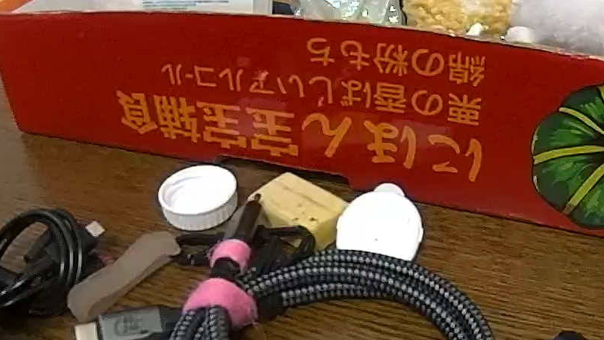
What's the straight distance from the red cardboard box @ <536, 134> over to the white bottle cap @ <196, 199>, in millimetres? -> 123 mm
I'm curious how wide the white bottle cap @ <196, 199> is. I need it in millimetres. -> 29 mm
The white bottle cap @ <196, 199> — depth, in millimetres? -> 201 mm
